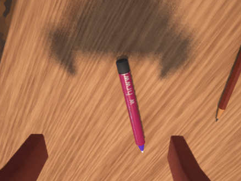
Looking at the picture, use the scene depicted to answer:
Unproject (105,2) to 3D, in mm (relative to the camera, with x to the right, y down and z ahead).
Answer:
(-15, -88, 180)

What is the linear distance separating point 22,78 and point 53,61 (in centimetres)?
4.9

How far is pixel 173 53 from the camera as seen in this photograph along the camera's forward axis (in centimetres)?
19.8

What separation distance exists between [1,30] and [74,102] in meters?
0.81

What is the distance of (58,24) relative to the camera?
0.632ft

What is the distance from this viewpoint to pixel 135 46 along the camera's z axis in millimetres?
197

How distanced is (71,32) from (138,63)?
81 millimetres

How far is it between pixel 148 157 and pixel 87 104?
4.89 inches

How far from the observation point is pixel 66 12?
0.613 ft

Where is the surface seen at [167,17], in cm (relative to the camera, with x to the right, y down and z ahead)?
(4.9, -7.5, 18.2)

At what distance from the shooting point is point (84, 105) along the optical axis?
0.768ft

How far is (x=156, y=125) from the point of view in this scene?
24.2 cm

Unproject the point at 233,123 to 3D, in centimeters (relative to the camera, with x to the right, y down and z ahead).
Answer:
(15.1, 4.4, 23.2)

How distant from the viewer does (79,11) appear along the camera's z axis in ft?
0.61

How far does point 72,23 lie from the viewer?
191 mm

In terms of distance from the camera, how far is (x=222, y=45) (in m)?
0.19
